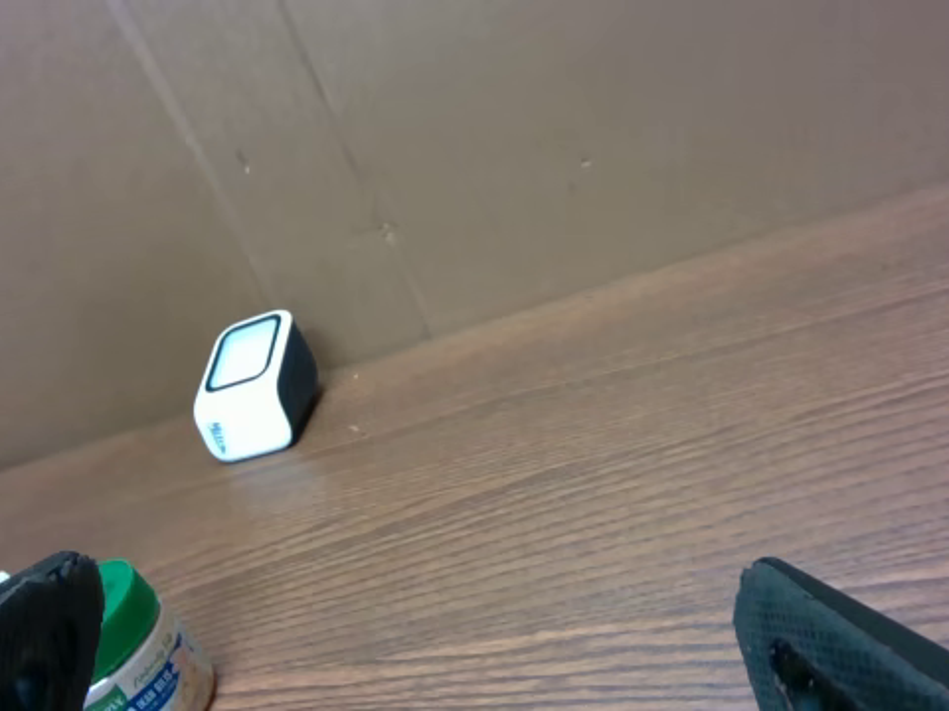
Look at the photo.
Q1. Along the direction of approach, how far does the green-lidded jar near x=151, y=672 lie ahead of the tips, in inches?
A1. It's 5.7 in.

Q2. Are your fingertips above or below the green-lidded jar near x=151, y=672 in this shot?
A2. The fingertips appear above the green-lidded jar near x=151, y=672 in the shot.

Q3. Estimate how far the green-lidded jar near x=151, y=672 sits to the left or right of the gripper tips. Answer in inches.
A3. About 5.5 in left, I think.

